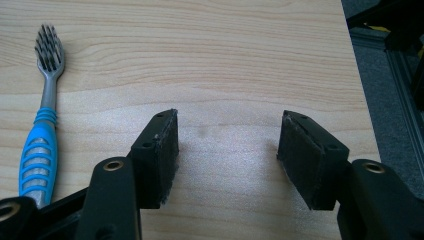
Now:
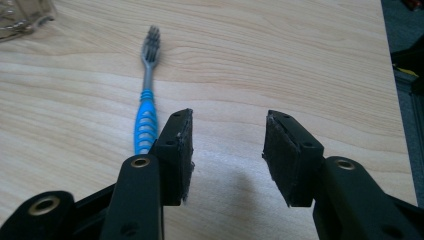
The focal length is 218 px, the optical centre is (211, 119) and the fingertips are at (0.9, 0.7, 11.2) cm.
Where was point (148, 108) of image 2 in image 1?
[39, 133]
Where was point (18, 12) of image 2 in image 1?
out of view
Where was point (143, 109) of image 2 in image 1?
[32, 136]
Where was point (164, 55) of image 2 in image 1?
[73, 59]
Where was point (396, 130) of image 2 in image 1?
[358, 102]
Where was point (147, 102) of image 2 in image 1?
[39, 126]
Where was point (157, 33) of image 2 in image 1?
[51, 33]
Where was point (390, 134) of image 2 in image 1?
[351, 108]
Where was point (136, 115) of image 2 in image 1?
[24, 145]
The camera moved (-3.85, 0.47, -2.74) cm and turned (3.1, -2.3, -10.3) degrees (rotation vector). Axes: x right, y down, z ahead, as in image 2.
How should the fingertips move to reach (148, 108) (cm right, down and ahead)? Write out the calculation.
Match in image 1: (39, 133)
Lens distortion: small
Corrected for the turn = (39, 133) rotated by (-3.1, 2.3, 10.3) degrees = (52, 115)
Parallax in x = 52 - 148 = -96 px
Pixels from centre = 52 - 211 = -159 px
Depth = (focal length × move right - pixels from centre × move ahead) / parallax = (218 × (-3.85) - (-159) × (-2.74)) / (-96) = (-839.3 - 435.66) / (-96) = -1274.96 / (-96) = 13.3 cm
Right of the camera = (x - centre x) × depth / focal length = (148 - 211) × 13.3 / 218 = -3.8 cm
Down from the camera = (y - centre y) × depth / focal length = (108 - 119) × 13.3 / 218 = -0.7 cm
Offset = (right, down, depth) - fingertips = (-3.8, -0.7, 13.3) - (0.9, 0.7, 11.2) = (-4.7, -1.4, 2.1) cm
Between the fingers? no
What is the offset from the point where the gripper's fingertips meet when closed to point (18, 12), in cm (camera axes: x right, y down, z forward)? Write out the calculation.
Match in image 1: out of view, so can't triangulate
Depth by eye ≈ 15.7 cm
Right of the camera = (x - centre x) × depth / focal length = (18 - 211) × 15.7 / 218 = -13.9 cm
Down from the camera = (y - centre y) × depth / focal length = (12 - 119) × 15.7 / 218 = -7.7 cm
Offset = (right, down, depth) - fingertips = (-13.9, -7.7, 15.7) - (0.9, 0.7, 11.2) = (-14.8, -8.4, 4.5) cm
Between the fingers? no
